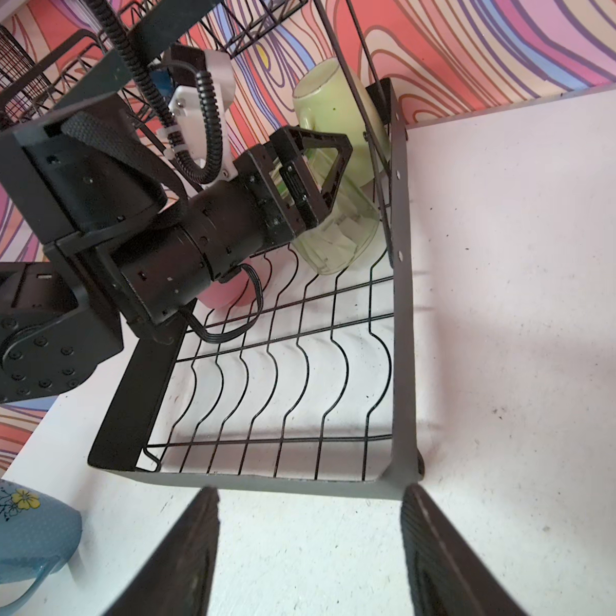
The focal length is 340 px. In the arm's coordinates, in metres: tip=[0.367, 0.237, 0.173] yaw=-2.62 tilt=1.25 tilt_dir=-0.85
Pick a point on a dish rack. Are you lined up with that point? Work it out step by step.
Dish rack: at (284, 409)
Going straight down, the gripper lands at: (441, 569)
Error right in the image ≈ -0.096 m
Error up in the image ≈ 0.108 m
Image right, in the arm's axes = (cos(yaw), sin(yaw)) = (cos(-2.62), sin(-2.62)) = (-0.867, -0.498)
Image up, in the arm's axes = (-sin(yaw), cos(yaw)) = (0.498, -0.867)
Move = error right × image right + error up × image up = -0.096 × (-0.867, -0.498) + 0.108 × (0.498, -0.867) = (0.137, -0.046) m
Goal = tip + move = (0.367, 0.237) + (0.137, -0.046) = (0.504, 0.191) m
Length of the move = √(0.137² + (-0.046)²) = 0.145 m
Lined up (within 0.02 m)? 0.145 ≥ 0.02, so no
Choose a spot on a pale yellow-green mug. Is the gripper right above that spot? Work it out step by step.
Pale yellow-green mug: at (325, 106)
Going straight down, the gripper lands at: (441, 569)
Error right in the image ≈ 0.011 m (measured parallel to the ground, though from here the point appears left of the landing spot)
Error up in the image ≈ 0.326 m
Image right, in the arm's axes = (cos(yaw), sin(yaw)) = (cos(-2.62), sin(-2.62)) = (-0.867, -0.498)
Image up, in the arm's axes = (-sin(yaw), cos(yaw)) = (0.498, -0.867)
Move = error right × image right + error up × image up = 0.011 × (-0.867, -0.498) + 0.326 × (0.498, -0.867) = (0.153, -0.288) m
Goal = tip + move = (0.367, 0.237) + (0.153, -0.288) = (0.520, -0.051) m
Length of the move = √(0.153² + (-0.288)²) = 0.326 m
Lined up (within 0.02 m)? 0.326 ≥ 0.02, so no
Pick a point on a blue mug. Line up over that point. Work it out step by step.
Blue mug: at (6, 537)
Going straight down, the gripper lands at: (441, 569)
Error right in the image ≈ -0.366 m
Error up in the image ≈ 0.039 m
Image right, in the arm's axes = (cos(yaw), sin(yaw)) = (cos(-2.62), sin(-2.62)) = (-0.867, -0.498)
Image up, in the arm's axes = (-sin(yaw), cos(yaw)) = (0.498, -0.867)
Move = error right × image right + error up × image up = -0.366 × (-0.867, -0.498) + 0.039 × (0.498, -0.867) = (0.337, 0.148) m
Goal = tip + move = (0.367, 0.237) + (0.337, 0.148) = (0.704, 0.385) m
Length of the move = √(0.337² + 0.148²) = 0.368 m
Lined up before moving (within 0.02 m)? 0.368 ≥ 0.02, so no
